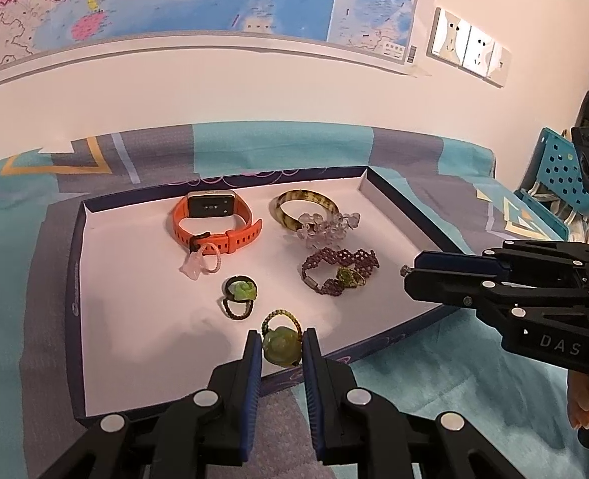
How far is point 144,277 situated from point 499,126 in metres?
0.74

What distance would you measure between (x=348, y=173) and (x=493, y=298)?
0.775ft

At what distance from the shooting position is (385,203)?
0.32 metres

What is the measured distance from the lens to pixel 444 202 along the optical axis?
37.5 centimetres

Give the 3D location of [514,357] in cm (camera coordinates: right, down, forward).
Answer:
(18.9, 9.6, 19.8)

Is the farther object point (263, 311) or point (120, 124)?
point (120, 124)

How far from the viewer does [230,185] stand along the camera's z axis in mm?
276

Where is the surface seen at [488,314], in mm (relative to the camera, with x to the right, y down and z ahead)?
(93, 34, 123)

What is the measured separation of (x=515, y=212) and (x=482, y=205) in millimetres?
90

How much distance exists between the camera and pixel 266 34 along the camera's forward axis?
29.6 cm

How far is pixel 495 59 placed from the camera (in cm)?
42.5

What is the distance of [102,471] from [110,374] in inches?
4.69

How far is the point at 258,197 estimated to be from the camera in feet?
0.96

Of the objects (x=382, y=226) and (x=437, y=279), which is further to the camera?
(x=382, y=226)

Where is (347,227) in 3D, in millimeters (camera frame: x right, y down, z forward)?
(47, -11, 272)

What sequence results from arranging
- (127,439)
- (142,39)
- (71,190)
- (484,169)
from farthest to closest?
(484,169), (71,190), (142,39), (127,439)

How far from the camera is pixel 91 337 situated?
6.08 inches

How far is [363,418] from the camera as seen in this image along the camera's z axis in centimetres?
6.9

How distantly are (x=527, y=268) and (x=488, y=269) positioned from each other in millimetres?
30

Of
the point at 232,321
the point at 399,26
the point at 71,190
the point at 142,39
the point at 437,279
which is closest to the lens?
the point at 437,279

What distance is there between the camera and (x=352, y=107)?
40.3 centimetres

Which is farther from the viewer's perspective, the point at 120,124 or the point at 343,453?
the point at 120,124

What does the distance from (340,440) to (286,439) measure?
9.3 cm
